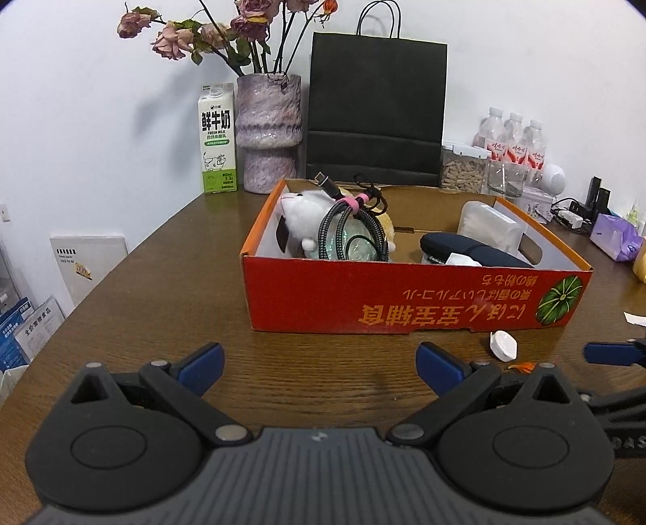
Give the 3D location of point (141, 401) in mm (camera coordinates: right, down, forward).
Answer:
(-60, 44, 81)

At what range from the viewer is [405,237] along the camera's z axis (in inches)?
16.38

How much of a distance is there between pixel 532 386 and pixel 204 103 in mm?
642

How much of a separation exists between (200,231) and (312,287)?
0.280 metres

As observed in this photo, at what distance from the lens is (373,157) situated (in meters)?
0.536

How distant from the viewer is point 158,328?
242mm

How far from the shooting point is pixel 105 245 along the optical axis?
2.615 feet

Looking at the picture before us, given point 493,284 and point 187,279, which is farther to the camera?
point 187,279

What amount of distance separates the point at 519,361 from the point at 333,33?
57.9 cm

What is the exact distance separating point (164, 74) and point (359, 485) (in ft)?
2.707

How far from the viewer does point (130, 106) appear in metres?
0.590

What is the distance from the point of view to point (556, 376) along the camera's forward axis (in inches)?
2.83

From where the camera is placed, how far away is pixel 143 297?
0.281m

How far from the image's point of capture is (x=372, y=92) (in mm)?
479

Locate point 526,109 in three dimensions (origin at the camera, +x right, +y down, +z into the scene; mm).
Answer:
(505, -396, 534)

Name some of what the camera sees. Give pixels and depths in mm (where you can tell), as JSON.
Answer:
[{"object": "clear plastic container", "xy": [490, 224]}, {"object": "coiled black cable", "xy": [351, 234]}, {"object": "red cardboard box", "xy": [403, 306], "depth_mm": 225}, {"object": "black paper bag", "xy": [377, 108], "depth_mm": 493}, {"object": "dark case", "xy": [472, 248], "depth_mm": 284}, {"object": "white plush toy", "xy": [300, 218], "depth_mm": 279}]

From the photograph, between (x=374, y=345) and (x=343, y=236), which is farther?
(x=343, y=236)

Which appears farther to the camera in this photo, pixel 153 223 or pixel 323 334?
pixel 153 223
